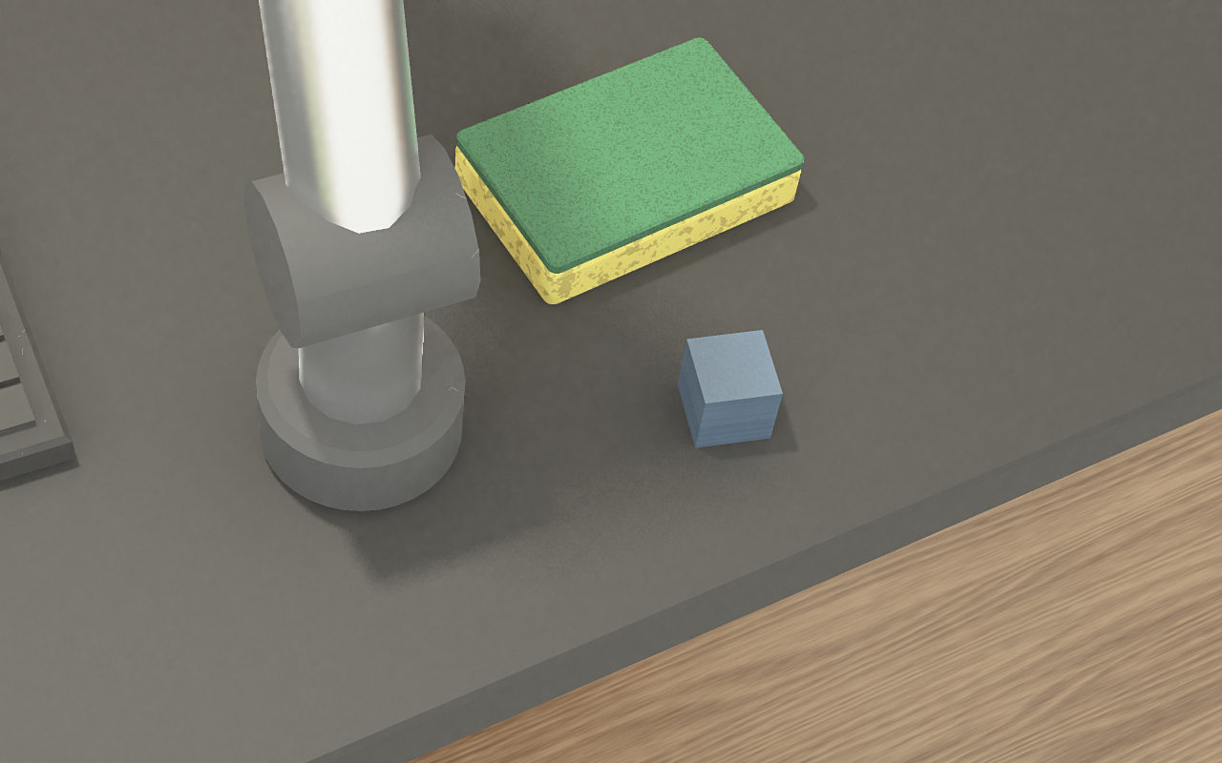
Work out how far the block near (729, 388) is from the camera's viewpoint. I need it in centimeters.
Roughly 75.1 centimeters from the viewpoint.

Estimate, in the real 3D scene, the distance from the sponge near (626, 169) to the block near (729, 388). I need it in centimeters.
Estimated: 10.5 centimeters.

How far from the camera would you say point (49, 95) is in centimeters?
Roughly 83.5 centimeters.

